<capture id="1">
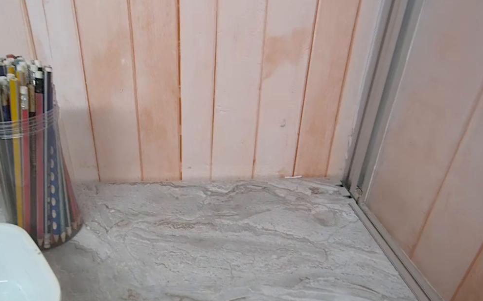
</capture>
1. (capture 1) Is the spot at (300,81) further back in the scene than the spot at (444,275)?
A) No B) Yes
B
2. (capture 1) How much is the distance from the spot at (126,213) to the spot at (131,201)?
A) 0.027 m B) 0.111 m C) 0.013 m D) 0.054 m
A
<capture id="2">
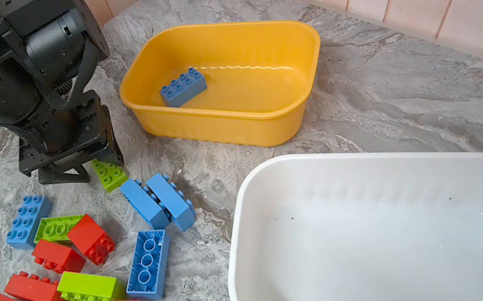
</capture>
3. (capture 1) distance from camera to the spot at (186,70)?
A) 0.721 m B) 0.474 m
B
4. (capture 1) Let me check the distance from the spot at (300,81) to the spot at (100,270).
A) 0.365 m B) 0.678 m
A
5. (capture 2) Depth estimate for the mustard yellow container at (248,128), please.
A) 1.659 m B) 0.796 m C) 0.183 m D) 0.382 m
D
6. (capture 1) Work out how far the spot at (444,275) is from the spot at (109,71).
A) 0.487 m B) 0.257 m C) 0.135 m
A
